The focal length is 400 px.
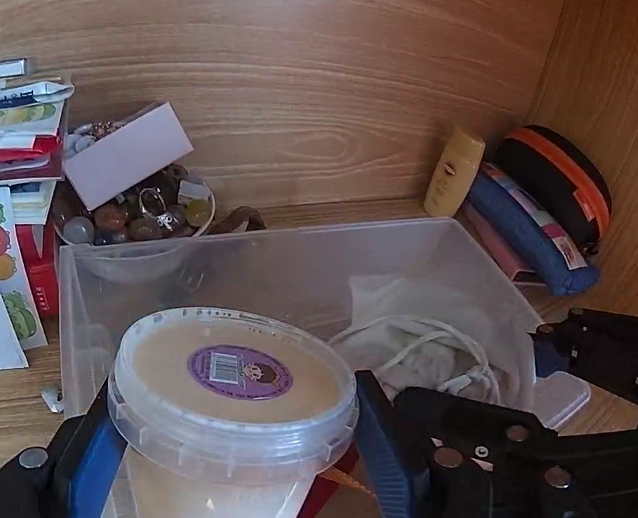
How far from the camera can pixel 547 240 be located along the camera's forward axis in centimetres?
34.3

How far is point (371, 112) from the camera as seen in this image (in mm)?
350

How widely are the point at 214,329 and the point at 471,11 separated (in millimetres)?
380

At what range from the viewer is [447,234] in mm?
284

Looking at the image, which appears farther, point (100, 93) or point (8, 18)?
point (100, 93)

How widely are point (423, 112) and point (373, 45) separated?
99mm

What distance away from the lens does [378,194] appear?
423mm

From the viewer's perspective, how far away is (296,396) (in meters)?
0.10

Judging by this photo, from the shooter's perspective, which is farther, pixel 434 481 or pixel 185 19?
pixel 185 19

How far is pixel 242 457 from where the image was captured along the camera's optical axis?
75 mm

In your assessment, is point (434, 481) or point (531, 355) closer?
point (434, 481)

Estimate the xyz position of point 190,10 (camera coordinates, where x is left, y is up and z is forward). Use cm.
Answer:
(7.7, 16.8, 22.0)

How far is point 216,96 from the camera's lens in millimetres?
272

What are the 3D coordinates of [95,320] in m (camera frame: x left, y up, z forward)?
(0.123, -0.034, 0.195)

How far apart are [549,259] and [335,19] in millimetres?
277

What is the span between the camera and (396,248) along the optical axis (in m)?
0.27

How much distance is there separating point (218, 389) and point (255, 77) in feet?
0.83

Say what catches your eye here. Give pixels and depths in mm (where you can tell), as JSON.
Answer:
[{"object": "cream lid", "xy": [231, 376], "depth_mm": 96}, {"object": "clear rectangular plastic bin", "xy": [489, 271]}]
